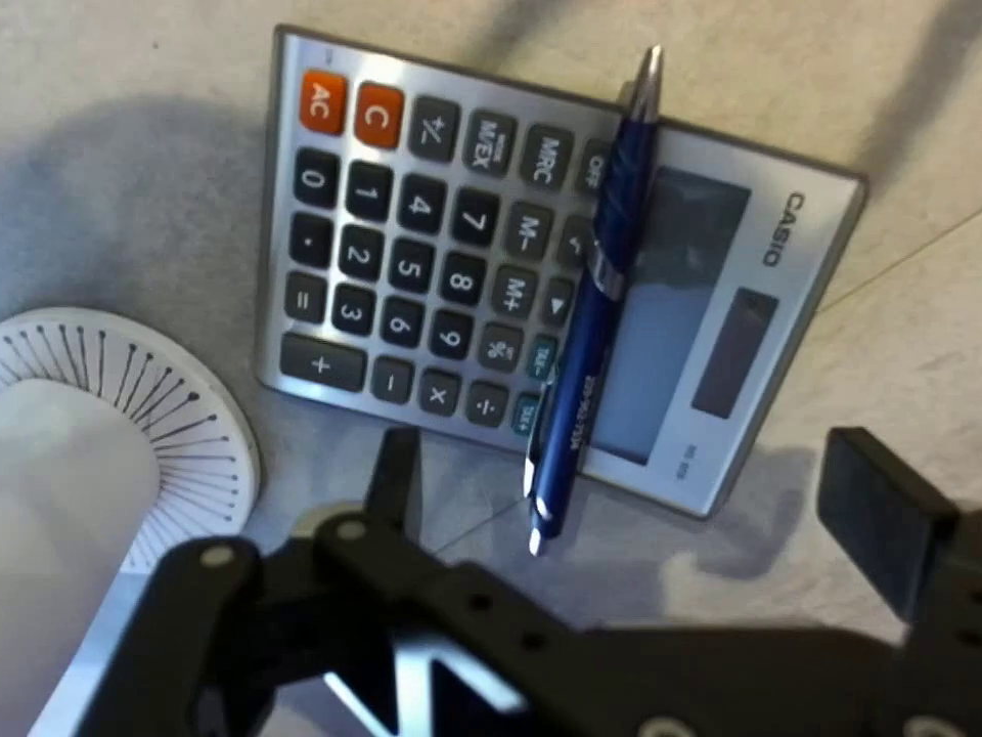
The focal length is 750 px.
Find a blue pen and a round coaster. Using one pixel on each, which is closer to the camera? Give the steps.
Blue pen: at (595, 306), depth ≈ 18.5 cm
Round coaster: at (205, 421), depth ≈ 23.8 cm
Comparison: 18.5 < 23.8
Answer: blue pen
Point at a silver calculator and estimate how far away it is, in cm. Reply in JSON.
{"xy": [742, 255], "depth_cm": 17.8}
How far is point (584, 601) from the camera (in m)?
0.265
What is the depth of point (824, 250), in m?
0.173
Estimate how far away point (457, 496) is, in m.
0.249
